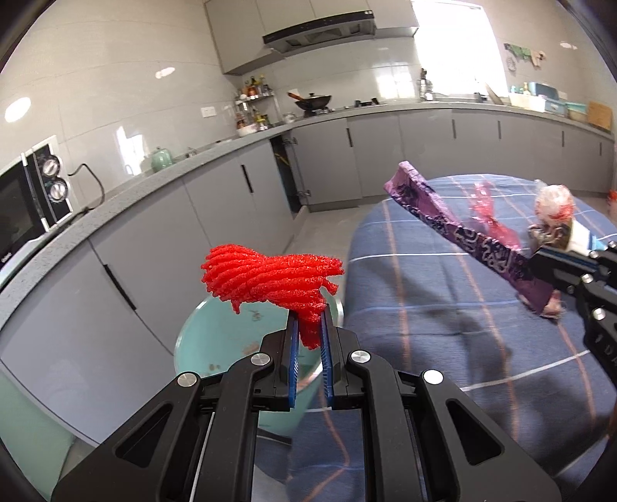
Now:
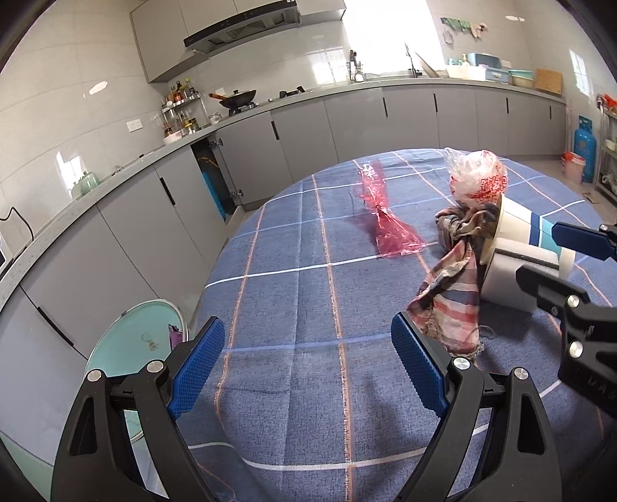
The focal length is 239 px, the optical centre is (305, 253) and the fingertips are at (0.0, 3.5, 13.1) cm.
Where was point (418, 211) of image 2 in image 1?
[510, 225]
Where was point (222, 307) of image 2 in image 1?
[379, 277]
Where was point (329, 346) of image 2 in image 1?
[477, 305]
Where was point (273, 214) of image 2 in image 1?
[397, 211]
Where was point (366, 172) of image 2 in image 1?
[477, 188]
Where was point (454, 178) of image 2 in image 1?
[539, 203]
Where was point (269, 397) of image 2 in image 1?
[447, 338]
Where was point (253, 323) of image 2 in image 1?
[414, 289]
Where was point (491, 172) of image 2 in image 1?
[565, 201]
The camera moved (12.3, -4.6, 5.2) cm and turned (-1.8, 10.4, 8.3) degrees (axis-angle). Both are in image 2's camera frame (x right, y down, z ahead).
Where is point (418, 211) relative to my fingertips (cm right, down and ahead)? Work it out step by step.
Match in image 1: (510, 225)
Lens distortion: too large to triangulate
Depth by eye ≈ 28.3 cm
Right of the camera ≈ 14.8 cm
Down from the camera ≈ -5.5 cm
Offset = (right, down, depth) - fingertips = (14.8, -5.5, 28.3) - (0.0, 3.5, 13.1) = (14.8, -9.0, 15.2) cm
Is that point where the fingertips would close? no
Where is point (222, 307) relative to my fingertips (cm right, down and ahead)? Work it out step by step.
Match in image 1: (379, 277)
Lens distortion: too large to triangulate
Depth by eye ≈ 22.3 cm
Right of the camera ≈ -8.3 cm
Down from the camera ≈ 5.4 cm
Offset = (right, down, depth) - fingertips = (-8.3, 5.4, 22.3) - (0.0, 3.5, 13.1) = (-8.3, 1.9, 9.2) cm
Is that point where the fingertips would close? no
